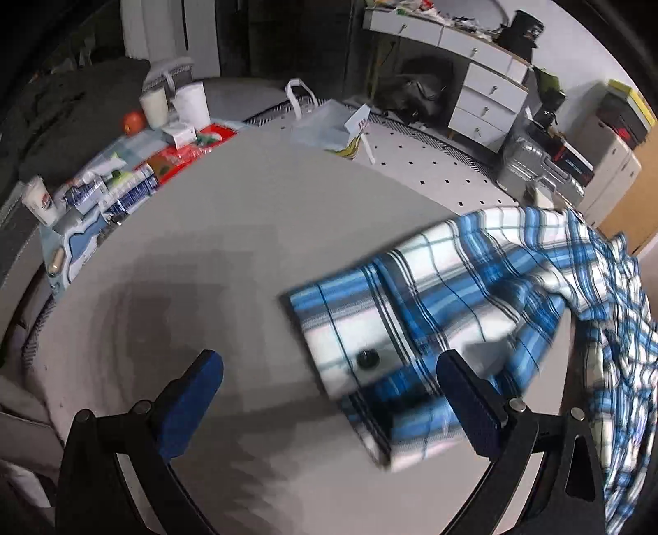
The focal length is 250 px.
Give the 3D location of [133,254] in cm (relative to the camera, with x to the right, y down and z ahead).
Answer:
(-15.1, -2.1, 15.1)

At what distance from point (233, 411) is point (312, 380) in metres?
0.05

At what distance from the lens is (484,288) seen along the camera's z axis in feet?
0.44

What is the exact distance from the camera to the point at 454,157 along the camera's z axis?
109.8 cm

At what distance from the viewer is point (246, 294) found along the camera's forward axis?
5.71 inches

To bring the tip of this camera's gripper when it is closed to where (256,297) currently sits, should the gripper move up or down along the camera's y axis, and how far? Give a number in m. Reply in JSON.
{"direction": "up", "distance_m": 0.025}

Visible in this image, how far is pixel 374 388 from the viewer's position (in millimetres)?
116

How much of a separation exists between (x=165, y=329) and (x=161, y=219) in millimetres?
96

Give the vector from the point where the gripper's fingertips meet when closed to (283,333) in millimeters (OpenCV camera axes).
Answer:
(-25, -7, 6)

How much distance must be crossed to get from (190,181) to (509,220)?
0.28 metres

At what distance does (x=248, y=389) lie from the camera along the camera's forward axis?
119 mm

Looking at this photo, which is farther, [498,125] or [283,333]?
[498,125]

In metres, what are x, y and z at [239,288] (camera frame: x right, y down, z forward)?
(-0.055, 0.004, 0.147)

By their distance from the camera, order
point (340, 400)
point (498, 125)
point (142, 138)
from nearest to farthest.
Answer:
point (340, 400)
point (142, 138)
point (498, 125)

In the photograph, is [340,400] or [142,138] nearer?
[340,400]

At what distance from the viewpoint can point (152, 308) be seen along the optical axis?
133mm

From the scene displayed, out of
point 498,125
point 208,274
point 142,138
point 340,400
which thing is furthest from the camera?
point 498,125

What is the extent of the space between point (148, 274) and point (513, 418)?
209 mm

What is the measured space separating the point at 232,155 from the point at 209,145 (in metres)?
0.31

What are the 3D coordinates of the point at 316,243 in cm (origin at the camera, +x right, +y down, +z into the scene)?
(-0.9, -2.5, 16.7)

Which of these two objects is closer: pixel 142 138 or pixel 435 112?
pixel 142 138

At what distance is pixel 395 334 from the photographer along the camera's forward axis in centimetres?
12.5

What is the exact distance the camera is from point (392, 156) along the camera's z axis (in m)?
1.03

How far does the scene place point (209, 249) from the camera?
158 mm

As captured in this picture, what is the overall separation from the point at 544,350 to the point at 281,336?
0.508ft

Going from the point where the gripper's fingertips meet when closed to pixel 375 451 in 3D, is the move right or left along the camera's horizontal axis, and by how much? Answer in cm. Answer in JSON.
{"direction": "right", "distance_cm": 2.3}

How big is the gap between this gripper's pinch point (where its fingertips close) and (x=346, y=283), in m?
0.04
